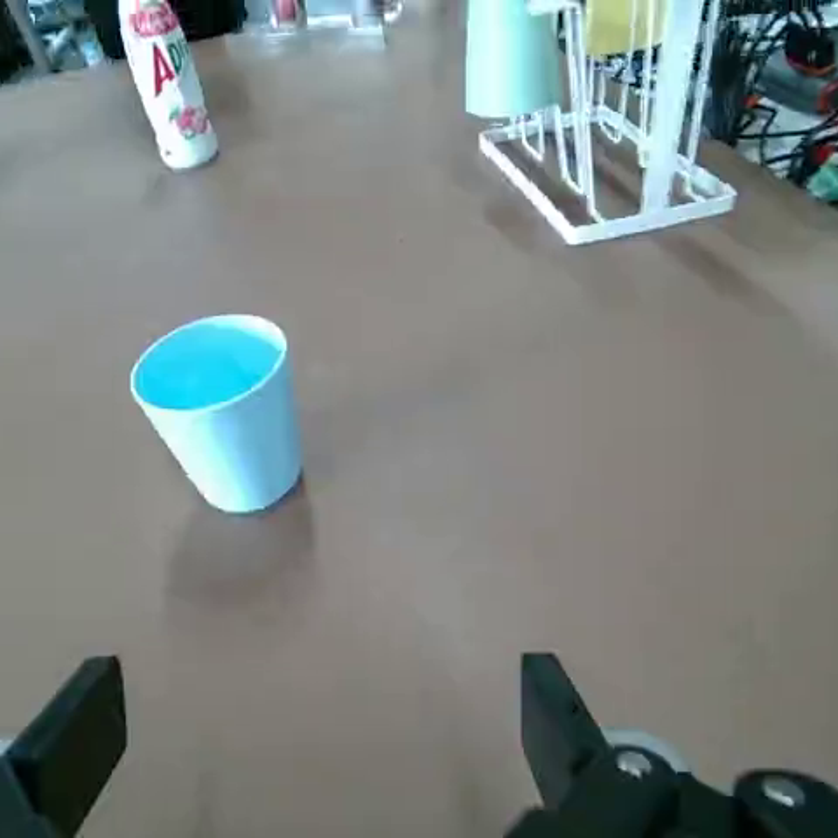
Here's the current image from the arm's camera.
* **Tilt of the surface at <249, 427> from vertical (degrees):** 8
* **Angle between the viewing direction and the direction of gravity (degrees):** 48
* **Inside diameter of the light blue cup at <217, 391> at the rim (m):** 0.068
